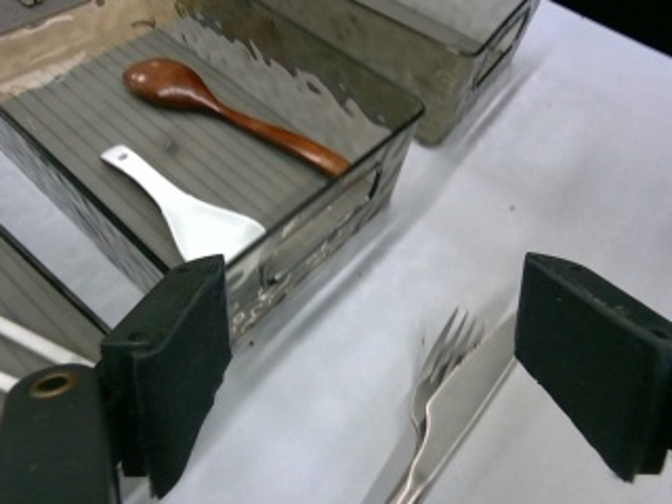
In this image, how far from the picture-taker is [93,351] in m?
0.219

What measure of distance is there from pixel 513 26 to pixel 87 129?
29.6 centimetres

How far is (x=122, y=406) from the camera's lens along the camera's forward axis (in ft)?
0.220

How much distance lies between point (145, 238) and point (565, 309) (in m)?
0.230

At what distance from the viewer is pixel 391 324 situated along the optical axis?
9.82 inches

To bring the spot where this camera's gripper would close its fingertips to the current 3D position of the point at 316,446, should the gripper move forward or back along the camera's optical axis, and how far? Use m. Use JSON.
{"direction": "forward", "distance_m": 0.098}

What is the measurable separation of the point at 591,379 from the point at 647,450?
0.013m

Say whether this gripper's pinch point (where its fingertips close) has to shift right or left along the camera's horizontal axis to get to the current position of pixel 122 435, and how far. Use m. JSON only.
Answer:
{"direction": "left", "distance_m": 0.043}

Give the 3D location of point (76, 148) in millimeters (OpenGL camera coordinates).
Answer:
(-164, 66, -287)

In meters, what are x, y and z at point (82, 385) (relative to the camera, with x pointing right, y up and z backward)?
(-0.036, -0.019, -0.064)

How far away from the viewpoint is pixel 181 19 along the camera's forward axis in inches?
13.49

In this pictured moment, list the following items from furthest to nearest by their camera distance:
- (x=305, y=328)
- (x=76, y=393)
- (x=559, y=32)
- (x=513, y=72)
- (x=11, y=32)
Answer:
(x=559, y=32) > (x=513, y=72) > (x=11, y=32) > (x=305, y=328) > (x=76, y=393)

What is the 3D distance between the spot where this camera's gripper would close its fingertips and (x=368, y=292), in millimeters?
145

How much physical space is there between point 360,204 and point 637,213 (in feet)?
0.686

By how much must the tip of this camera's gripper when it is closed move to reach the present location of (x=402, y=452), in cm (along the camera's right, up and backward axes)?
(2.1, -8.7, -10.1)

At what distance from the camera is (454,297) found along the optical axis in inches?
10.36

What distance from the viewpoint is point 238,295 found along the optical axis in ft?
0.631

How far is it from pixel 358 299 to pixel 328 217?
5.7 centimetres

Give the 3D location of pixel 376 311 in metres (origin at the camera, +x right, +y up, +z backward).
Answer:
(0.023, -0.033, -0.253)

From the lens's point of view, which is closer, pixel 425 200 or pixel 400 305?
pixel 400 305

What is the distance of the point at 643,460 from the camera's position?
72 millimetres

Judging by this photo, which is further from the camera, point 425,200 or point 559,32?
point 559,32

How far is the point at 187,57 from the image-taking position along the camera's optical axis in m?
0.345

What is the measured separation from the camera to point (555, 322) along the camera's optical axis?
0.088 metres

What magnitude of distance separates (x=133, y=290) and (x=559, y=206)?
274mm

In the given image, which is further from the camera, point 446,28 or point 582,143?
point 446,28

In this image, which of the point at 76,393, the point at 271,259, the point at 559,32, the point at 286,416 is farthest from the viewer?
the point at 559,32
